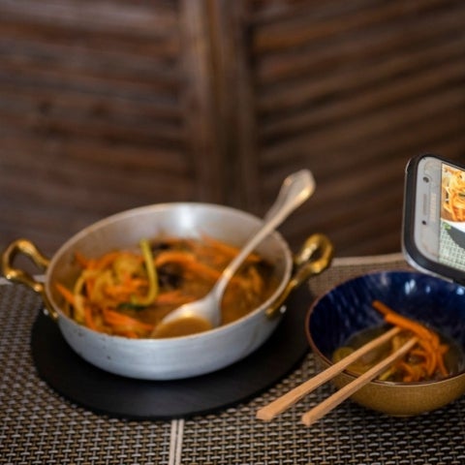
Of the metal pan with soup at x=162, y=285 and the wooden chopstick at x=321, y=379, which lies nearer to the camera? The wooden chopstick, by the look of it.
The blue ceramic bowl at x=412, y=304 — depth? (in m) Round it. It's about 0.93 m away.
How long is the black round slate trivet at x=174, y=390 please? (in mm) Roughly 187 mm.
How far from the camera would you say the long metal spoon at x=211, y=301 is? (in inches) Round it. 38 in, roughly.
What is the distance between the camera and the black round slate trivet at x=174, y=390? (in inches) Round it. Looks like 35 in.
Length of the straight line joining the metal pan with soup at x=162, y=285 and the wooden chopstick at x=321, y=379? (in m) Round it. I'd say 0.23 m.
